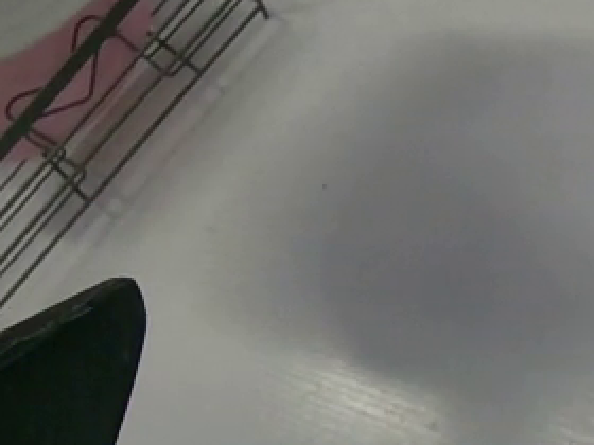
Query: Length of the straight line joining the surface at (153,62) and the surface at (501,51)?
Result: About 248 millimeters.
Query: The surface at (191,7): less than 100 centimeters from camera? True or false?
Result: True.
